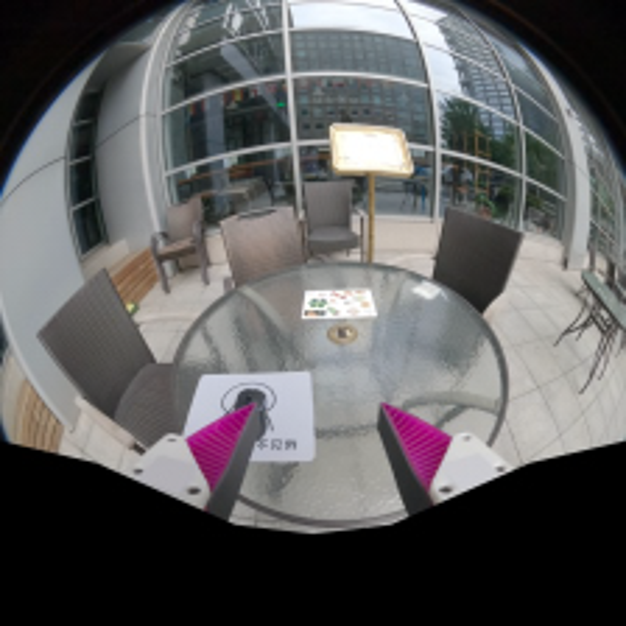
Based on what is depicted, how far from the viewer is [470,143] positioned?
2.188 meters

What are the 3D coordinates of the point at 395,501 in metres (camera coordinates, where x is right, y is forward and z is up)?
(0.131, 0.283, -0.303)

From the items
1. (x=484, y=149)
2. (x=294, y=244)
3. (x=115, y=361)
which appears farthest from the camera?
(x=484, y=149)

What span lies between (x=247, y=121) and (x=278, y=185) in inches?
40.61

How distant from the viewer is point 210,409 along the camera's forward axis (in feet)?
1.505

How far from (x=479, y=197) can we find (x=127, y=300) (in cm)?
497.6

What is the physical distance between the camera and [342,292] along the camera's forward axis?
803 millimetres

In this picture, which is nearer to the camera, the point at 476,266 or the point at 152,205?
the point at 476,266

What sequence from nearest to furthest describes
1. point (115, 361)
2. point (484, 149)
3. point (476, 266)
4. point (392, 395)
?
1. point (392, 395)
2. point (115, 361)
3. point (476, 266)
4. point (484, 149)

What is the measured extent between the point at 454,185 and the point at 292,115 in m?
2.326

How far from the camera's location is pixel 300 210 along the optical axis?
8.890ft

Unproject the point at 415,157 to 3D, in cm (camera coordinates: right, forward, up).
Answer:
(132.1, 250.6, 200.9)

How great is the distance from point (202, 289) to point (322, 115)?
250.6cm

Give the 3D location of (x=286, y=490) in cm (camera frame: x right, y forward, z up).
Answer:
(-4.5, 32.1, -29.3)

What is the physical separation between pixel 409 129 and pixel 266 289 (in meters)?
2.903

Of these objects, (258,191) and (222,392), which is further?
(258,191)

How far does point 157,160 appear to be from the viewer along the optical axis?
7.314 ft

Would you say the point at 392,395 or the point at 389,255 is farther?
the point at 389,255

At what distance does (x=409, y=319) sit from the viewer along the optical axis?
659 mm

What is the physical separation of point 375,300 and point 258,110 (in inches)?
118.72

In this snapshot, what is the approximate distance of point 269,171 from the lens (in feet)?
8.951

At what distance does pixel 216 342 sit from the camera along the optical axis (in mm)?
641

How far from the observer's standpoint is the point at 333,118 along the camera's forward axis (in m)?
2.191
